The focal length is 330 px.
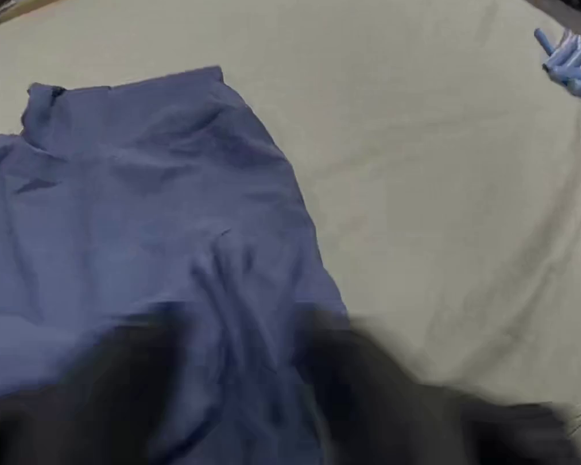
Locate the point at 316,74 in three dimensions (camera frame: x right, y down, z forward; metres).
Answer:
(0.026, -0.139, 0.269)

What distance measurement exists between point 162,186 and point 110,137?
78mm

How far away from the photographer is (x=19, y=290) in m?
0.174

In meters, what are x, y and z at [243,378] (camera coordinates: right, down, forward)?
(-0.022, 0.077, 0.162)

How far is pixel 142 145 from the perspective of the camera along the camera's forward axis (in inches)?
9.25

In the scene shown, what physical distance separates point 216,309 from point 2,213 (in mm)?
203

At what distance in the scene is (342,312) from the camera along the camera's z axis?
0.169m

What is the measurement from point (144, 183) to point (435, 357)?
0.215 metres

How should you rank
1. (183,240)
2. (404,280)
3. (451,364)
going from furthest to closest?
(183,240)
(404,280)
(451,364)

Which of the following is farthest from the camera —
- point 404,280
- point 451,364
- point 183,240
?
point 183,240

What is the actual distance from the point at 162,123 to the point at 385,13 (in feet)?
1.048

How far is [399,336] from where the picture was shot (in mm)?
157

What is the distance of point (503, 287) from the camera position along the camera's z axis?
16.6 cm

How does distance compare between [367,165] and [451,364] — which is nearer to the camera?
[451,364]

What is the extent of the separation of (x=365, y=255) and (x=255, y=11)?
35.3 centimetres

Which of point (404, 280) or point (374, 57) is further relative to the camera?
point (374, 57)

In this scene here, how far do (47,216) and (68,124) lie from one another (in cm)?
10.4

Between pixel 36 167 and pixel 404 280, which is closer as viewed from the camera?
pixel 404 280

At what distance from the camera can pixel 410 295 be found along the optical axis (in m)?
0.168

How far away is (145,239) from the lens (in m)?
0.198

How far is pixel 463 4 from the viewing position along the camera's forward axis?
1.243 ft

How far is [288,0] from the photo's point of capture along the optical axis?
1.215ft

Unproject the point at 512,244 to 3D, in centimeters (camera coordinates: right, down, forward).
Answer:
(14.0, 1.5, 17.9)
